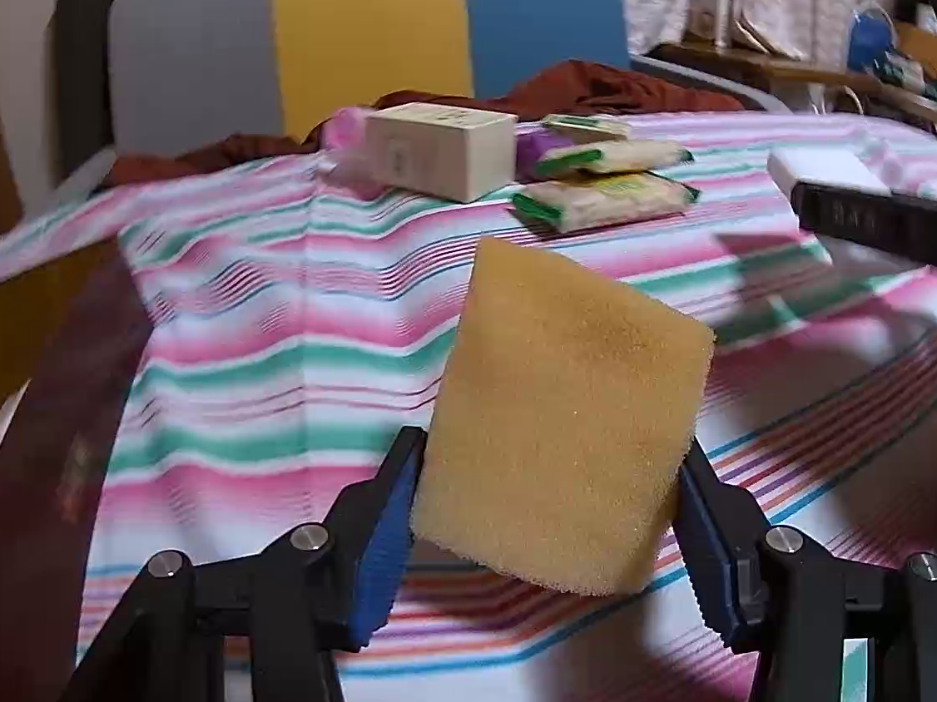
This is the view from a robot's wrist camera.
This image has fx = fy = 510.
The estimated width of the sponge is 2.2 in.
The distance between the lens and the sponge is 4.1 in.
